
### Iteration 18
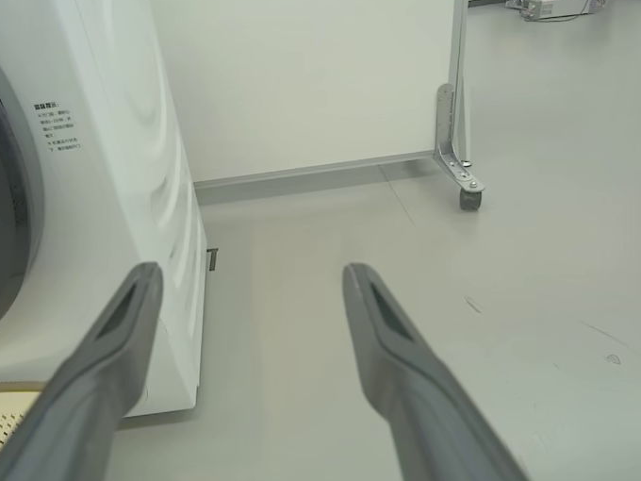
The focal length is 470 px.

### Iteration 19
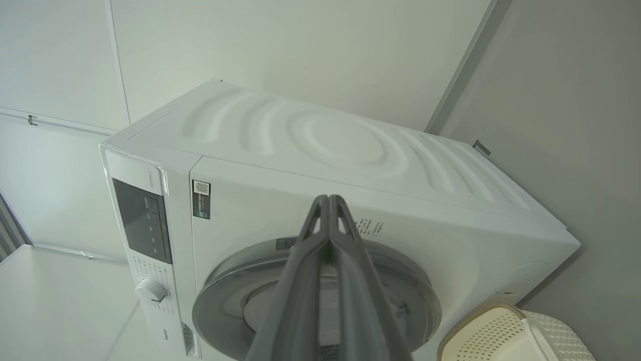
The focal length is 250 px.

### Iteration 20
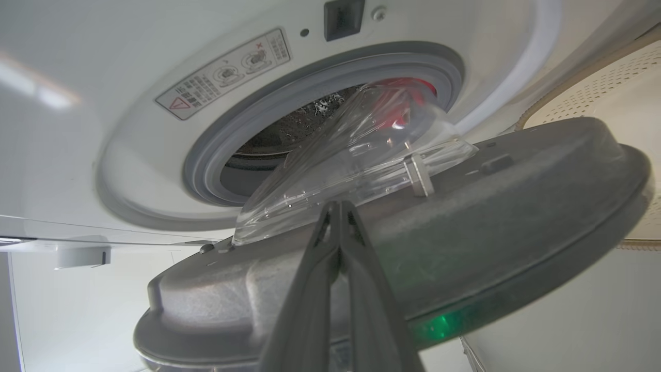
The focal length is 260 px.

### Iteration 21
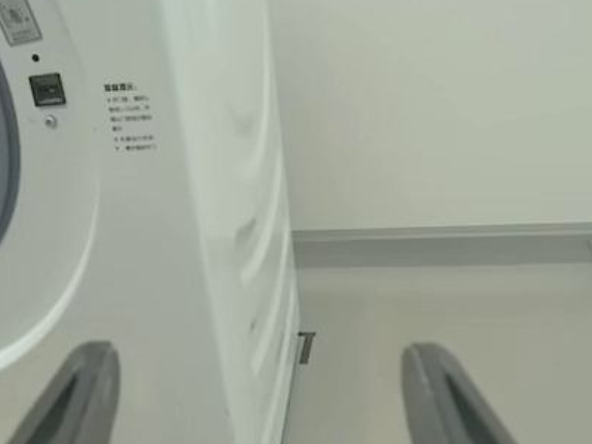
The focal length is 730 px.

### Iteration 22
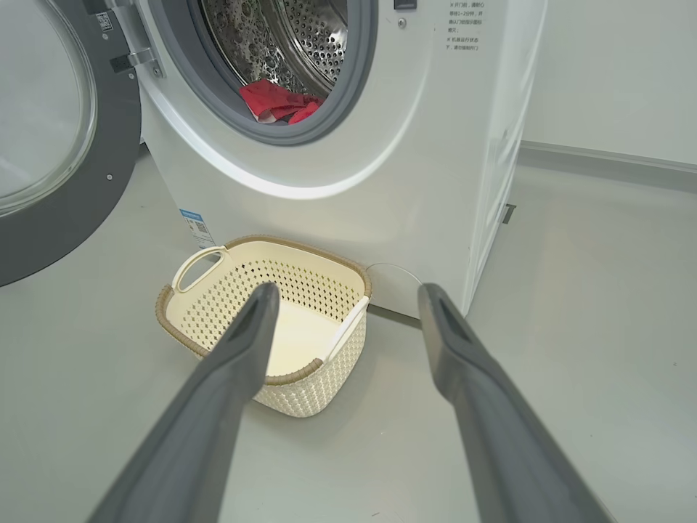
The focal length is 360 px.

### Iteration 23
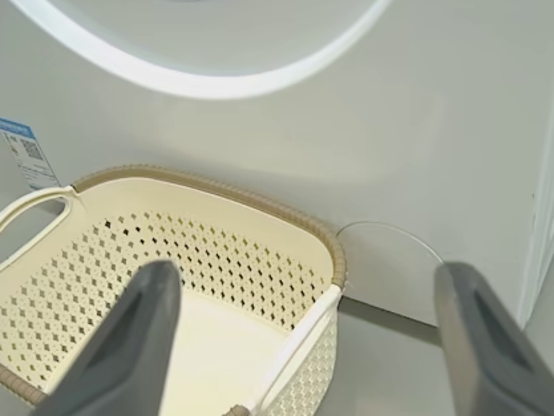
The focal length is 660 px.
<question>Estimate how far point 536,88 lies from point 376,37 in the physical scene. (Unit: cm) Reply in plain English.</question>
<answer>About 10.7 cm apart.</answer>
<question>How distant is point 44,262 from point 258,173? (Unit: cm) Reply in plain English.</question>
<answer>Somewhere around 21.2 cm.</answer>
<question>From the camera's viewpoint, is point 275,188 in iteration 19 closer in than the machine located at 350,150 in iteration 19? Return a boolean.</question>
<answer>True</answer>
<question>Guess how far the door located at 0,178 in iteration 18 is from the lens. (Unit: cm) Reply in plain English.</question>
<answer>That's 37.9 cm.</answer>
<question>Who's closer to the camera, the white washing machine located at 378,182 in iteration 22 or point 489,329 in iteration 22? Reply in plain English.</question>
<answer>The white washing machine located at 378,182 in iteration 22 is closer.</answer>
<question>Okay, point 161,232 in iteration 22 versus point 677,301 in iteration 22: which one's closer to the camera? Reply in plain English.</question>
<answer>Point 677,301 in iteration 22 is in front.</answer>
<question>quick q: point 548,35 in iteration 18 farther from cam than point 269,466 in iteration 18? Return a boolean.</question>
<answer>True</answer>
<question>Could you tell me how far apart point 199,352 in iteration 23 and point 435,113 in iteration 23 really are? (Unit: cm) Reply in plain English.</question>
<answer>The distance is about 33.0 cm.</answer>
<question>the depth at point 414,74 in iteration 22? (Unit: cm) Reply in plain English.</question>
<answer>Estimated at 40.2 cm.</answer>
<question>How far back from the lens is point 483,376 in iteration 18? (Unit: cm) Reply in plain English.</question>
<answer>Point 483,376 in iteration 18 sits about 73.2 cm away.</answer>
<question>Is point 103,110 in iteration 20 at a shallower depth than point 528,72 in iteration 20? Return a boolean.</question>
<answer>True</answer>
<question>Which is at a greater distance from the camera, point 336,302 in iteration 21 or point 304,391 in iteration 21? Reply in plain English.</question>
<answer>point 336,302 in iteration 21</answer>
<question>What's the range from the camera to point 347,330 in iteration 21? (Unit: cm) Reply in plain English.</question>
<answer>111.8 cm, roughly.</answer>
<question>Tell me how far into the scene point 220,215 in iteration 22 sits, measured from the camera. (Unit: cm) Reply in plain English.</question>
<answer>Looks like 68.5 cm.</answer>
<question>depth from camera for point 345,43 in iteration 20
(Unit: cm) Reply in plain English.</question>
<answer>It's roughly 16.5 cm from the lens.</answer>
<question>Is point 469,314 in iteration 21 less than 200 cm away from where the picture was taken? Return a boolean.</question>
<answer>True</answer>
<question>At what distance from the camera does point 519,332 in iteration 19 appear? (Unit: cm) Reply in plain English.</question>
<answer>Looks like 52.1 cm.</answer>
